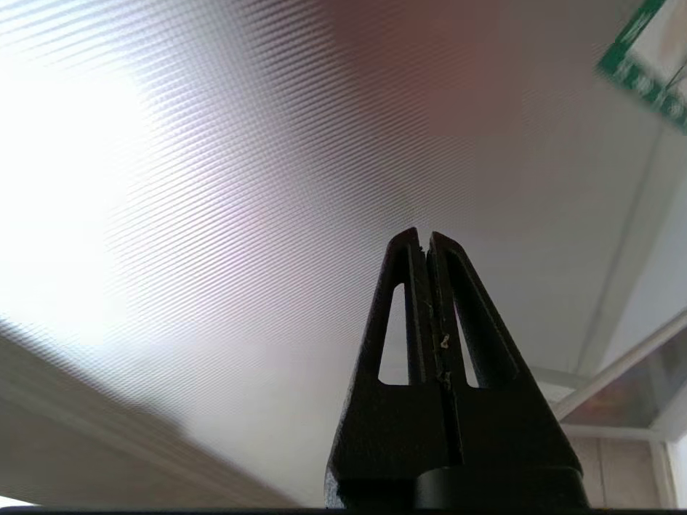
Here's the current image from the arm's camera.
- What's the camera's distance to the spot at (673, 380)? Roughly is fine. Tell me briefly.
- From where the picture was taken, the spot at (673, 380) is about 31 inches away.
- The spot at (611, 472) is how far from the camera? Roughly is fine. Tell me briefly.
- The range from the camera to the spot at (611, 472) is 44 inches.
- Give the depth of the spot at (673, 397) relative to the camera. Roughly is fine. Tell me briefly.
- The range from the camera to the spot at (673, 397) is 33 inches.
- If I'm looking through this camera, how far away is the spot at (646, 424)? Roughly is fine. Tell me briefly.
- The z-distance from the camera to the spot at (646, 424) is 38 inches.
